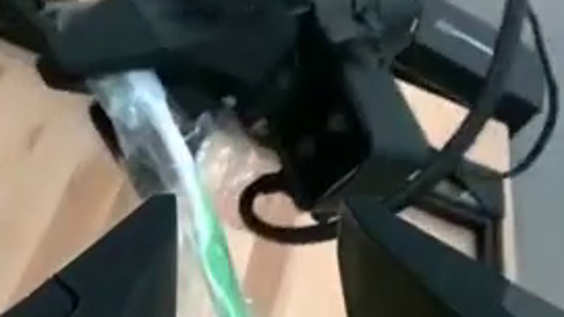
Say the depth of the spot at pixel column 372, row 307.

I'd say 9.4 centimetres.

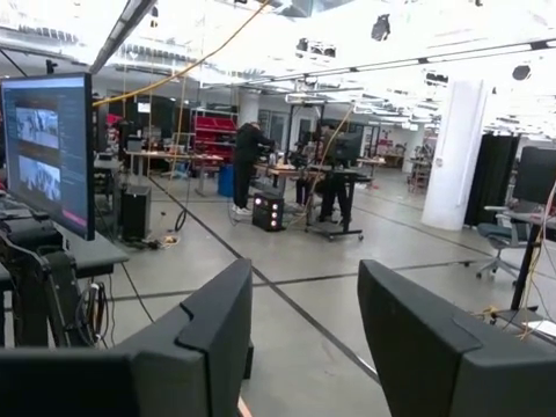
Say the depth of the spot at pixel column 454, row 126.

I'd say 586.7 centimetres.

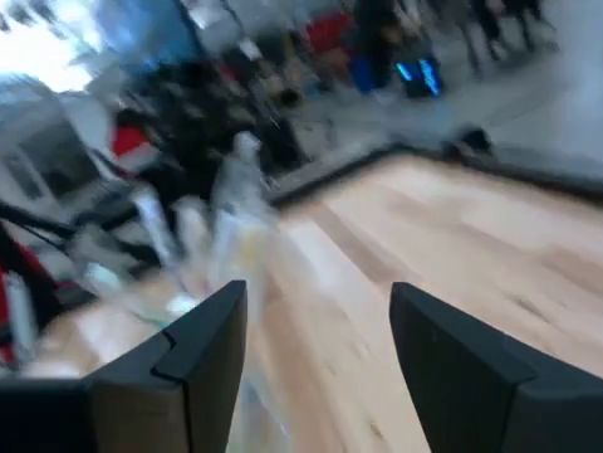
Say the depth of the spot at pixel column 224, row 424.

I'd say 8.2 centimetres.

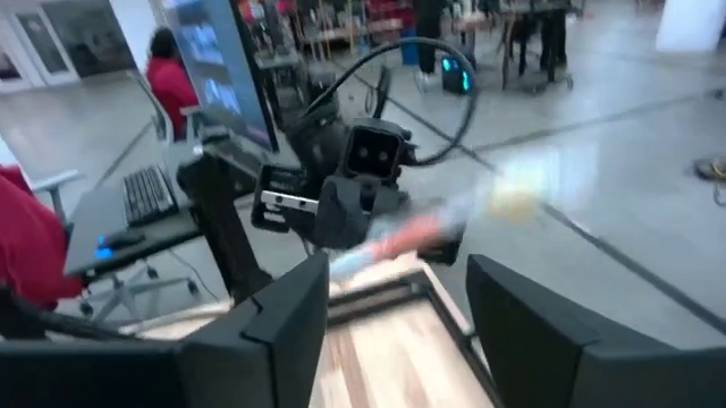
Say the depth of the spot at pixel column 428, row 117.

I'd say 444.2 centimetres.

